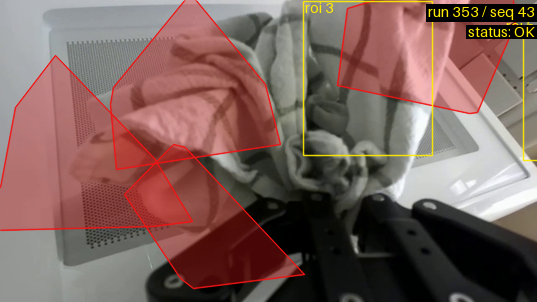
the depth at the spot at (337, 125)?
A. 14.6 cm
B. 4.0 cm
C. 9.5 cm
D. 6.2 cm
A.
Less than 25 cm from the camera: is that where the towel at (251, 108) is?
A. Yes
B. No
A.
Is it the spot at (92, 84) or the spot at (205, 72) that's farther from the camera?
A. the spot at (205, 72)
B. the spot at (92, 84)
B.
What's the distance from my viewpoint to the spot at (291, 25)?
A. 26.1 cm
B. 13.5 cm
B.
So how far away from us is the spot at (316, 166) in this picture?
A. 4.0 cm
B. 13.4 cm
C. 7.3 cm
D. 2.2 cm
B.
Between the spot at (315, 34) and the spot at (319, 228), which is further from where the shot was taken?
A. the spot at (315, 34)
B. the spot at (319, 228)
A.
